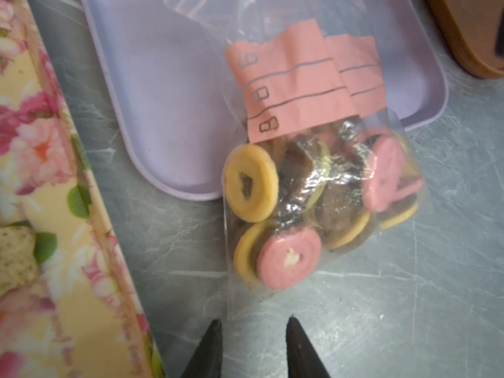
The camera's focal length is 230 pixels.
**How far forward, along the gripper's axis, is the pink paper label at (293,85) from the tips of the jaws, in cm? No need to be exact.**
4 cm

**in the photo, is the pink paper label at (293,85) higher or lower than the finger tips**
higher

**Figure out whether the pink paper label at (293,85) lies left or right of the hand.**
right

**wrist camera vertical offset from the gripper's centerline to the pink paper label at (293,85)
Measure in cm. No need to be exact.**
up: 9 cm

